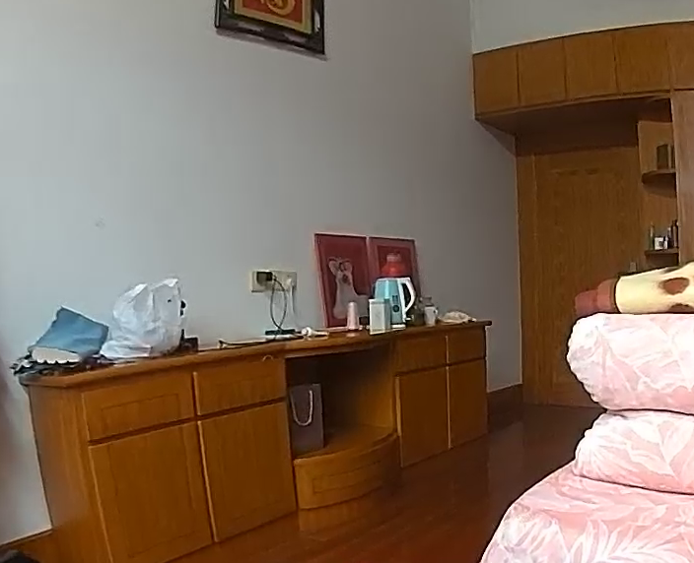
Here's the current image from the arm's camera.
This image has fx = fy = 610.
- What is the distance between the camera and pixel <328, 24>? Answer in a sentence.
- Looking through the camera, pixel <328, 24> is about 3034 mm away.
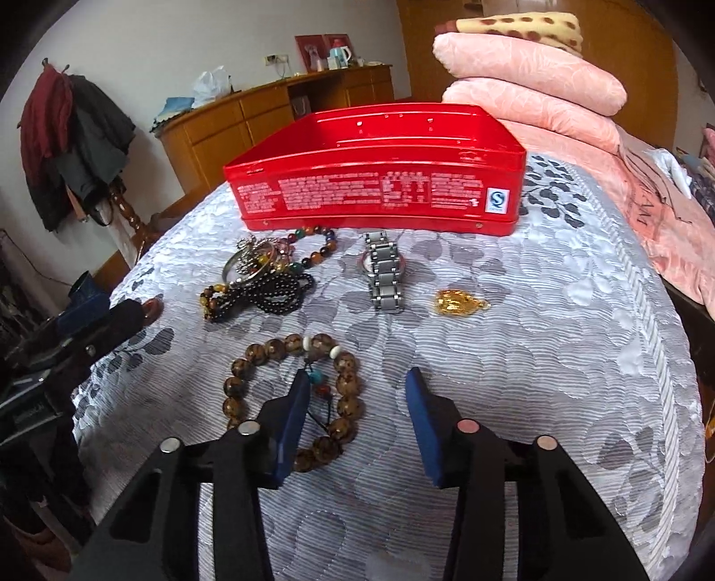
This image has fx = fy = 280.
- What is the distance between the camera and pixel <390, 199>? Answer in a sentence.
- Looking through the camera, pixel <390, 199> is about 190 mm away.
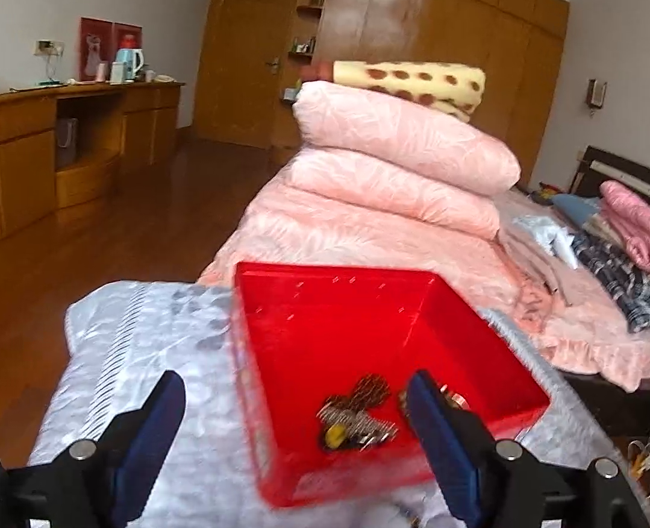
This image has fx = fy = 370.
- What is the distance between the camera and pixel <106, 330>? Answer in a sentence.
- Looking through the camera, pixel <106, 330> is about 317 mm away.
